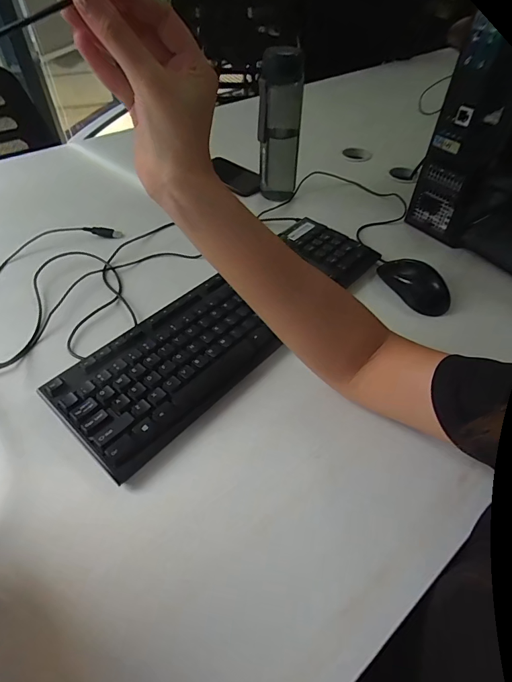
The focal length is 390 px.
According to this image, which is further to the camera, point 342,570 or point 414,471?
point 414,471

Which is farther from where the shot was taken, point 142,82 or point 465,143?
point 465,143

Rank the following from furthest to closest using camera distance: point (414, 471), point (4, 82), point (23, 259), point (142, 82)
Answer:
point (4, 82) > point (23, 259) > point (414, 471) > point (142, 82)

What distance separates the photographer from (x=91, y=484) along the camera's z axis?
343 mm

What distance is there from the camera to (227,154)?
756 mm

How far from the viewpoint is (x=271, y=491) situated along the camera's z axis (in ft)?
1.133

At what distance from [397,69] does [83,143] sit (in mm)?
1139

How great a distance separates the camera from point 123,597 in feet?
0.938

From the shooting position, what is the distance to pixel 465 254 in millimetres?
578

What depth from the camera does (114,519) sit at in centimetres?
32.4

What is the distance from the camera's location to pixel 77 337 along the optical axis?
46.0 cm

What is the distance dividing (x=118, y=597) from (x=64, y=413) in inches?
6.47

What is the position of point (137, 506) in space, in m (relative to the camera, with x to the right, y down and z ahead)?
(-0.101, 0.141, 0.329)

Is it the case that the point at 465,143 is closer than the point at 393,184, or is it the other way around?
the point at 465,143

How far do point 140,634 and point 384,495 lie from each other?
0.715 feet

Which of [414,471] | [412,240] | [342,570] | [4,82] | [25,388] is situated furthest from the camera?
[4,82]

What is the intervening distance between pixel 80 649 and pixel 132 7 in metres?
0.412

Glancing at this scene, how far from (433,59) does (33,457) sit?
1841mm

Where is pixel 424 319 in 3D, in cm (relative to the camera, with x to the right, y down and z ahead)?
(21.4, -2.7, 48.9)

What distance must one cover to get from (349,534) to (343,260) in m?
0.342

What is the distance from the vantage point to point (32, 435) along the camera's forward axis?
1.233ft

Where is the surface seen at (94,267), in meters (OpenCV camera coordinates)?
(-0.226, -0.103, 0.539)

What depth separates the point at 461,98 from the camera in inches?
18.96
